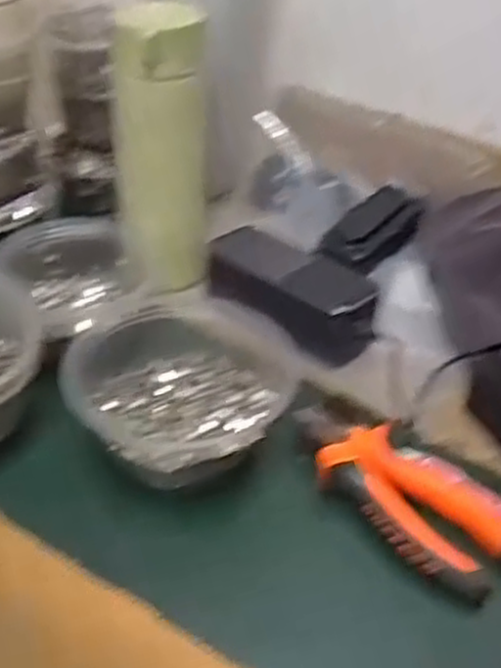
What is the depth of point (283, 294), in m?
0.549
